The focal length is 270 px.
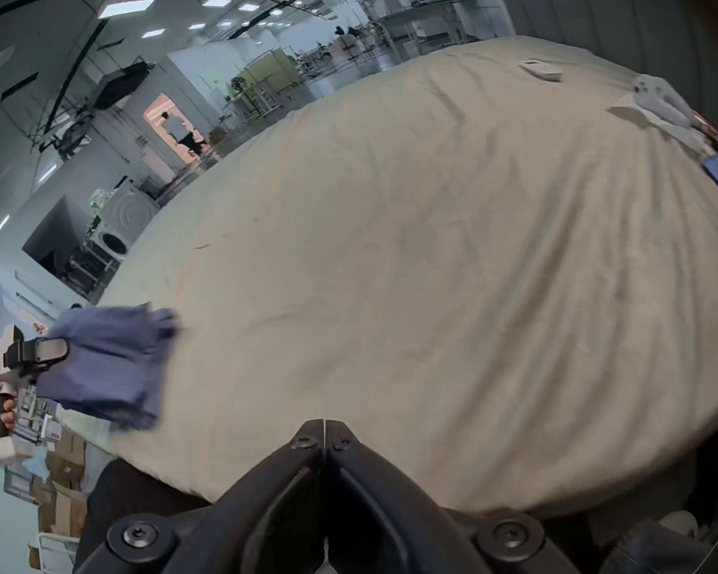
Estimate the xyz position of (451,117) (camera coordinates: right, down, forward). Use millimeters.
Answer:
(141, -250, 338)

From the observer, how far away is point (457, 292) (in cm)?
18.0

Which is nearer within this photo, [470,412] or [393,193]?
[470,412]

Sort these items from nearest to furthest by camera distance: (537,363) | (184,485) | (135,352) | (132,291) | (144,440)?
1. (537,363)
2. (184,485)
3. (144,440)
4. (135,352)
5. (132,291)

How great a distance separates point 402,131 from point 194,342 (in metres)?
0.411

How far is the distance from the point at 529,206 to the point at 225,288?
0.340m

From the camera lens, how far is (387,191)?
11.24 inches

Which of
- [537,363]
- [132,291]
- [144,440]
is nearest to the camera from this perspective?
[537,363]

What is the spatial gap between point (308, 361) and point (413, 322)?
8.3 cm

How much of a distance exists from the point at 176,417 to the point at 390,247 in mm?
277

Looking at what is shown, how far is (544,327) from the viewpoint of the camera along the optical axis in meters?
0.140

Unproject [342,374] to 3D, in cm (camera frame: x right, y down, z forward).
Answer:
(-1.0, 6.0, 17.8)

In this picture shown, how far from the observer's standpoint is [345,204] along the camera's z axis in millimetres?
304

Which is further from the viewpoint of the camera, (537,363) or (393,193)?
(393,193)

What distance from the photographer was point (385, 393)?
0.159 meters

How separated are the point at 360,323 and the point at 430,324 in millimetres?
52

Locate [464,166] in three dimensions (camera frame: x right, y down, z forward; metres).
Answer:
(0.114, -0.128, 0.258)

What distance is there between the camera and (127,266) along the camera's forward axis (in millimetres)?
806

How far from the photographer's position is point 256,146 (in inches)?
29.75

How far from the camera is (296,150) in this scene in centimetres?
51.8

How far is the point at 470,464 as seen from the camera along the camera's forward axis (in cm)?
11.3

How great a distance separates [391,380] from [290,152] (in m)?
0.530
